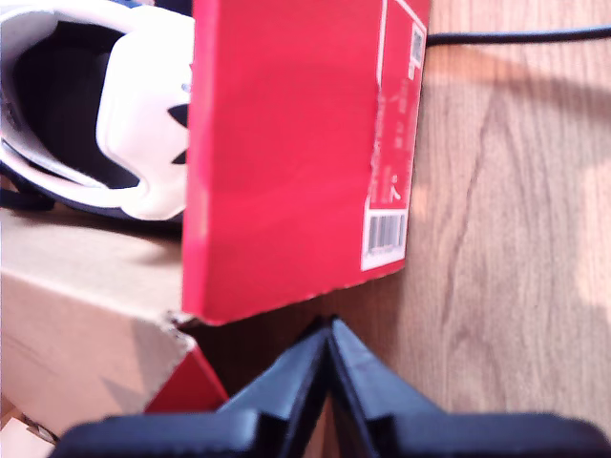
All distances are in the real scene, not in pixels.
The direct distance between the spot at (561, 19) and the spot at (518, 100) works out to 1 inch.
Comparing how far the spot at (518, 100) and the spot at (370, 93) are from the camera, the farther is the spot at (518, 100).
The distance of the spot at (291, 381) from the spot at (348, 319) is about 4 inches.
From the lens, the spot at (291, 381) is about 4 inches away.
The spot at (211, 245) lies at a distance from the spot at (516, 416) of about 2 inches.
